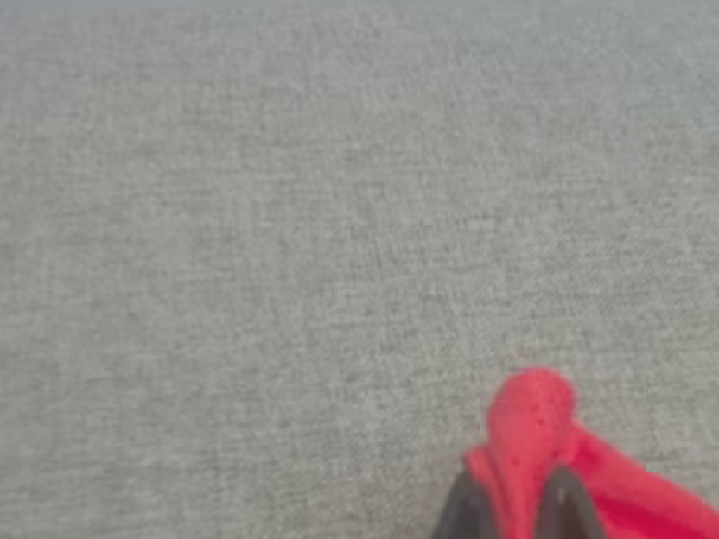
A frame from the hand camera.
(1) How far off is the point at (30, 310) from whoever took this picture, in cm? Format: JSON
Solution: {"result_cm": 14.0}
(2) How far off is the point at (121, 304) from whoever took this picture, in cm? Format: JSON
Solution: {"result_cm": 14.1}
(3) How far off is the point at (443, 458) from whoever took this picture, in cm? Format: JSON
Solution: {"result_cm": 12.4}
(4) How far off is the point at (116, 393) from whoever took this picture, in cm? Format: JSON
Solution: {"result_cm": 13.1}
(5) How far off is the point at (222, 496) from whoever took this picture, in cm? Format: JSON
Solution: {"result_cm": 12.1}
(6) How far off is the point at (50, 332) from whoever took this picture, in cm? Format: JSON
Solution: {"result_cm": 13.7}
